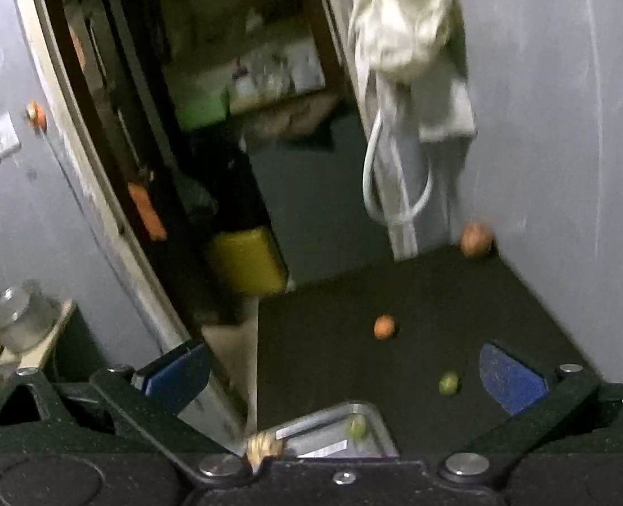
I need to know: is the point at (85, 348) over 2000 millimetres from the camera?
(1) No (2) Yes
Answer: (1) No
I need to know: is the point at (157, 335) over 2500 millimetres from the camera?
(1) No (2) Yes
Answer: (1) No
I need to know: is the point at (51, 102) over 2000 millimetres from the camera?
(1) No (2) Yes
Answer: (1) No
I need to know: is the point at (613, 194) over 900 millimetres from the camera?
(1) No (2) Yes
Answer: (1) No
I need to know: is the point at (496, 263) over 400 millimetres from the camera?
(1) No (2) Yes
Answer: (2) Yes
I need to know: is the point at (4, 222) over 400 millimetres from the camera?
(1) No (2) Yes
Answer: (2) Yes
